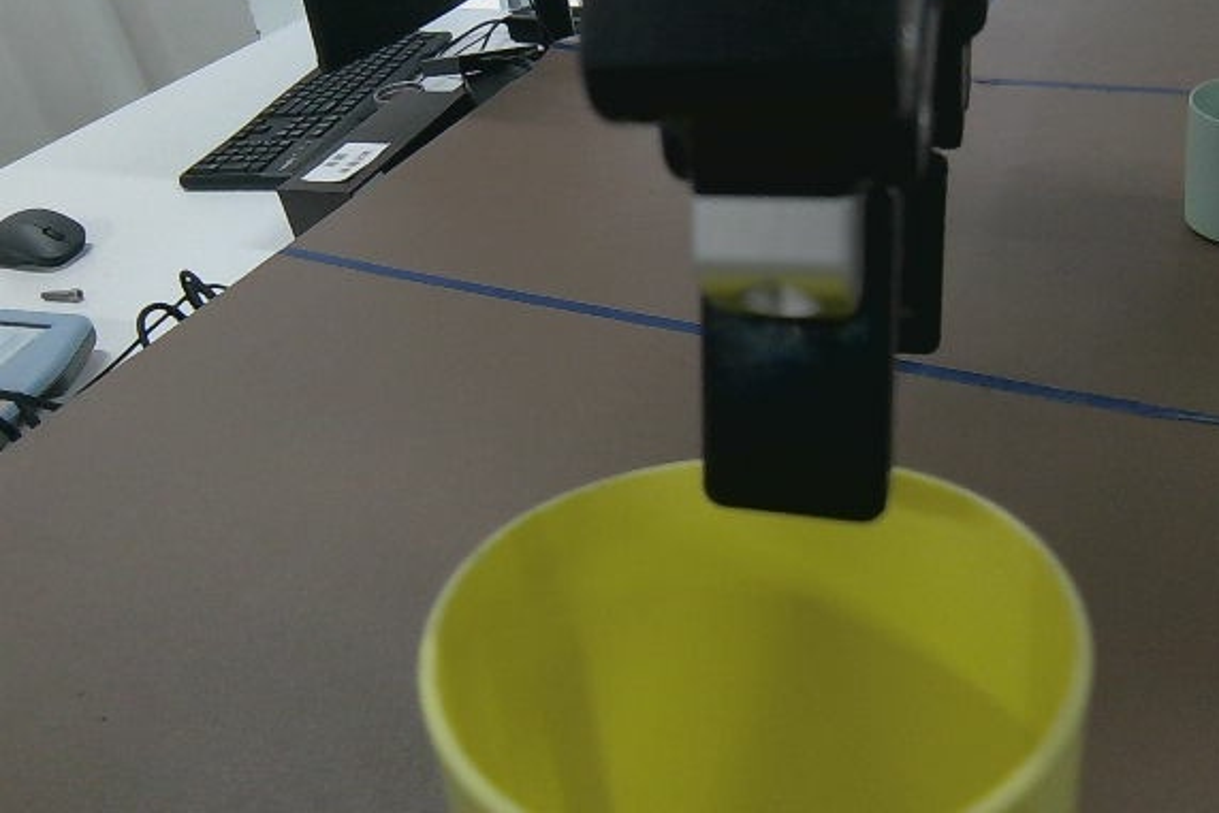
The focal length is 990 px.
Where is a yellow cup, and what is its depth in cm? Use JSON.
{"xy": [652, 647], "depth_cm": 13.0}
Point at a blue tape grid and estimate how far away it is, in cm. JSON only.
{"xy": [1021, 387], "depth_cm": 52.2}
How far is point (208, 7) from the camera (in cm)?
217.2
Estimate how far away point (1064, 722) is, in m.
0.095
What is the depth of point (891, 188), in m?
0.117
